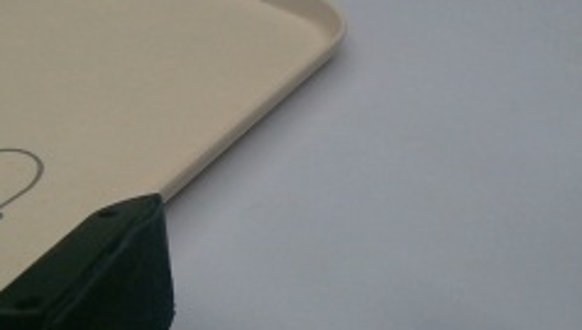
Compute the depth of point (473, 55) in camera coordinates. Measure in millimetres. Close to 299 mm.
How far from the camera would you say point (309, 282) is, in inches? 6.6 in or so.
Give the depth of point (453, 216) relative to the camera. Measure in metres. 0.199 m or so.
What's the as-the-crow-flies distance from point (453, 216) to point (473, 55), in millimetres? Looks like 137 mm.
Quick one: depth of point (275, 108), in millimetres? Around 232 mm.
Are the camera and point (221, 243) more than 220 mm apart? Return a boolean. False
